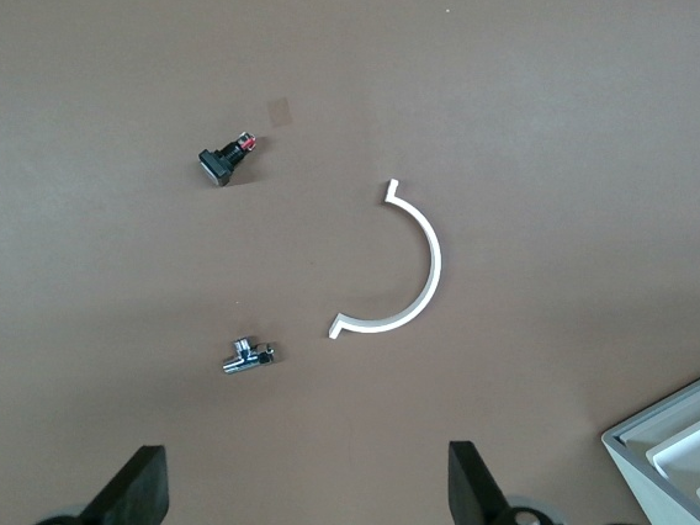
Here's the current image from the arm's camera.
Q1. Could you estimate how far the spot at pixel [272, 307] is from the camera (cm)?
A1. 56.3 cm

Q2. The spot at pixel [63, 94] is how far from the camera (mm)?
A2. 530 mm

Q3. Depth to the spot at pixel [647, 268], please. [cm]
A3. 56.6 cm

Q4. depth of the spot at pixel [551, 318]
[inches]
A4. 22.5 in

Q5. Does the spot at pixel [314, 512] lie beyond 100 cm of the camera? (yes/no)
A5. no

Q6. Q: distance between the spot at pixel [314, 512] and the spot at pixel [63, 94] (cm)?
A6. 58.1 cm

